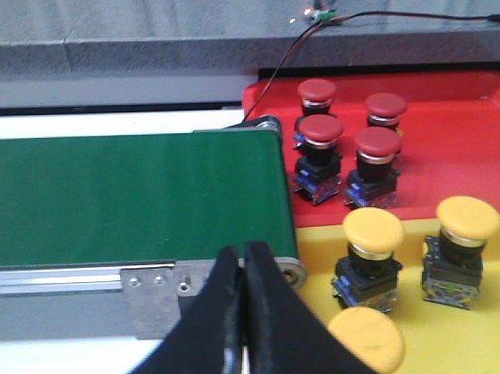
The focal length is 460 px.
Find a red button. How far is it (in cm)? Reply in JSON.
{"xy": [320, 127], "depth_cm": 39.2}
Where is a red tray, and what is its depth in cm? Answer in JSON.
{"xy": [472, 123], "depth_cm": 53.1}
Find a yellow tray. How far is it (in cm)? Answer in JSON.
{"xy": [484, 347], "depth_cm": 30.3}
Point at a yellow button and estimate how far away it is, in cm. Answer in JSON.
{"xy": [364, 329], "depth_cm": 23.2}
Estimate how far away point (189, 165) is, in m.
0.36
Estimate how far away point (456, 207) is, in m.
0.30
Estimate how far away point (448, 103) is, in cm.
56.7
